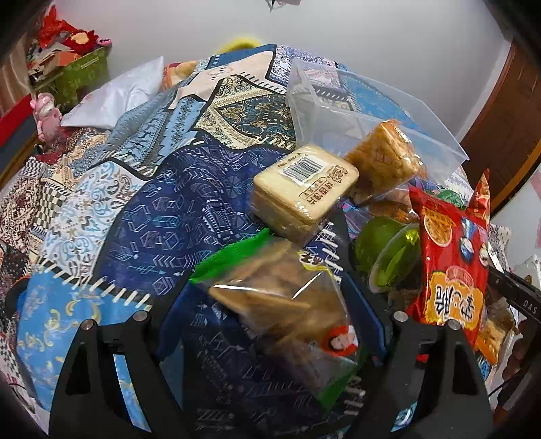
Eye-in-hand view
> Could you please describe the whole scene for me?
Several packaged items, including a shiny red packet and a clear plastic pack with green edges, are grouped together on a patterned patchwork cover. A translucent plastic container sits behind them, with a pale wall in the background. Dark gripper fingers reach in from the bottom of the view.
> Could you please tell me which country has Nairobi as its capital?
Kenya
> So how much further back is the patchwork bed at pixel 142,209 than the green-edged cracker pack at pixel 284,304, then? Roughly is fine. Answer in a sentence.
With the green-edged cracker pack at pixel 284,304 set to zero depth, the patchwork bed at pixel 142,209 sits at 0.07 meters.
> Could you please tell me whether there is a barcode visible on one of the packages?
Yes, a barcode is visible on one of the packages.
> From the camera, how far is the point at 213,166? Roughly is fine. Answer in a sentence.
The z-distance from the camera to the point at 213,166 is 0.18 meters.
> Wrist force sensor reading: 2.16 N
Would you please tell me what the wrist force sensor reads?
2.16 N
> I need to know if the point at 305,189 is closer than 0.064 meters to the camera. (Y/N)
N
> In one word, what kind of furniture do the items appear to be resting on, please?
Bed
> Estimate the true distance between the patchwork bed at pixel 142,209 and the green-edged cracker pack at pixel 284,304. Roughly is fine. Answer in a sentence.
Between the patchwork bed at pixel 142,209 and the green-edged cracker pack at pixel 284,304, the distance is 0.14 meters.
